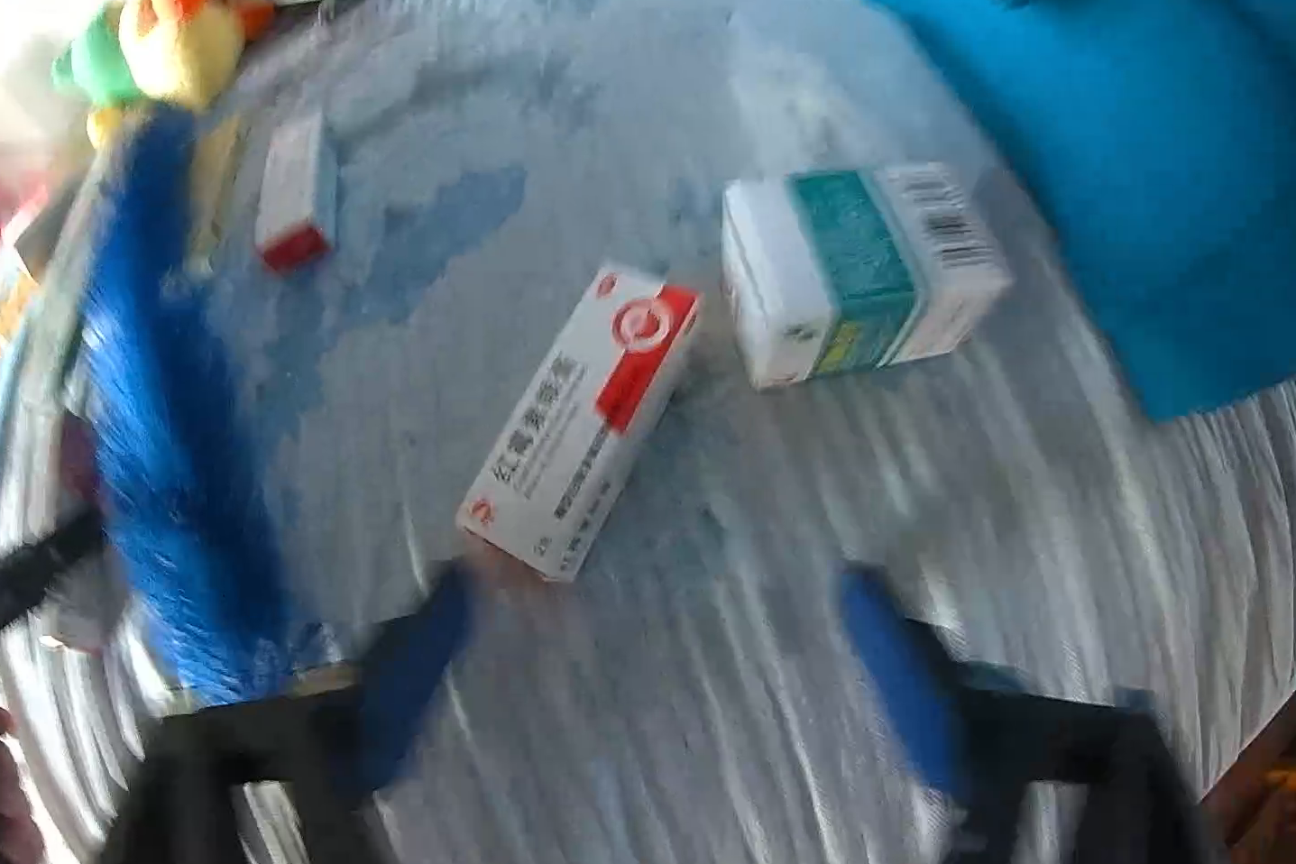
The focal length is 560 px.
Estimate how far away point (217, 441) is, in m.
0.147
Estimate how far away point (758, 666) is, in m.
0.117
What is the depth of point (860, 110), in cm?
16.6
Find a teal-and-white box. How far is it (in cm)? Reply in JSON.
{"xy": [862, 270], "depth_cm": 10.7}
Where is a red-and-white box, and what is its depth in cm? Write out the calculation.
Pixel: (587, 412)
Opposite edges: (510, 555), (660, 276)
Size in pixels = sqrt((660 - 510)**2 + (555 - 276)**2) = 317 px
Physical size ~ 7.3 cm
Depth = focal length * physical size / size in pixels = 560 * 7.3 / 317 = 12.9 cm
